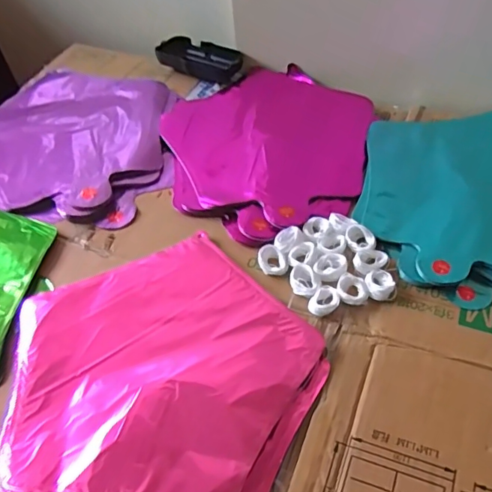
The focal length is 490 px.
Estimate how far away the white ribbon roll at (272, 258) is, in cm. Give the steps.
Endpoints: (272, 244), (272, 276)
Actual size ≈ 2.8 cm
Apparent size = 276 − 244 = 32 px
Depth = focal length × actual size / apparent size = 490 × 2.8 / 32 = 42.9 cm
